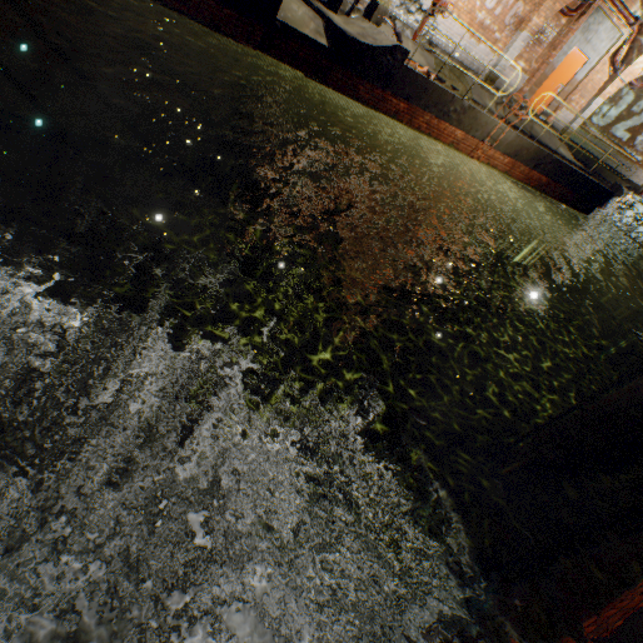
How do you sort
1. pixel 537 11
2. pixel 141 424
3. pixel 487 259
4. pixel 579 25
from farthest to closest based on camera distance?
pixel 487 259, pixel 579 25, pixel 537 11, pixel 141 424

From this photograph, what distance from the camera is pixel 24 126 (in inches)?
294

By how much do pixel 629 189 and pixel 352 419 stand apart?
26.5 meters

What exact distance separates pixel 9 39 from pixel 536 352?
57.5ft

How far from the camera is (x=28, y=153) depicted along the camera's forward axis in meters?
7.51

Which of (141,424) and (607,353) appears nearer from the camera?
(141,424)

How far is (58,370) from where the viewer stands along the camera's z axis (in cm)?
591

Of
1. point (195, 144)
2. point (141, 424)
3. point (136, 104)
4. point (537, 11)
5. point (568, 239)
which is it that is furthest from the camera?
point (568, 239)

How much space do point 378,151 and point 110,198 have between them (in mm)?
7234

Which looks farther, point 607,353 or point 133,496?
point 607,353

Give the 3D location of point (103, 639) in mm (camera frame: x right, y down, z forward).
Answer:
(-2146, 3087, 4016)

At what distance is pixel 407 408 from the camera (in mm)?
9517

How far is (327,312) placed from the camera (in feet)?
33.7

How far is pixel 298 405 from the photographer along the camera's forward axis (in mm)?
7982

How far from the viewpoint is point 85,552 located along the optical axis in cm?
455

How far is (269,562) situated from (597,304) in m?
22.1

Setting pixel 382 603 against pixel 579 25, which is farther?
pixel 579 25

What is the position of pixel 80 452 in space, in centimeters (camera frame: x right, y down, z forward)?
(-326, 175, 534)

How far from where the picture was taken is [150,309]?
24.1 ft

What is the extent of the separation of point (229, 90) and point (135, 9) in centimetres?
227

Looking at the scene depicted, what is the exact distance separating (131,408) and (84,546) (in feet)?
6.18

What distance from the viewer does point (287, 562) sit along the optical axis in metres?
5.46

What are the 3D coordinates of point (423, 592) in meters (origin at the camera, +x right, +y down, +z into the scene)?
(1.37, 3.69, 5.90)
